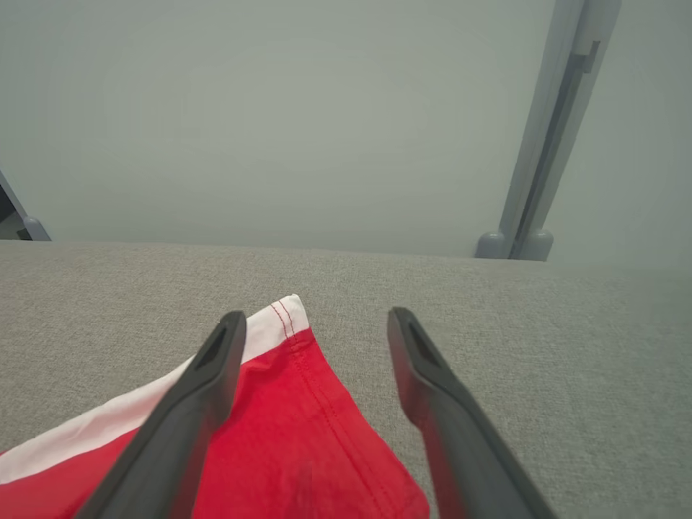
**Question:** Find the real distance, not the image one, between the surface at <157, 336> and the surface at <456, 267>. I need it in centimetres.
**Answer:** 23.2 cm

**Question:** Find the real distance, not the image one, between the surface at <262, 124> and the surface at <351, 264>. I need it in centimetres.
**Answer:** 25.2 cm

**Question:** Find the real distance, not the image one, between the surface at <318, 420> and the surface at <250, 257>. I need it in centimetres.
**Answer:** 17.5 cm

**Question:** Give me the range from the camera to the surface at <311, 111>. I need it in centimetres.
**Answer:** 44.0 cm

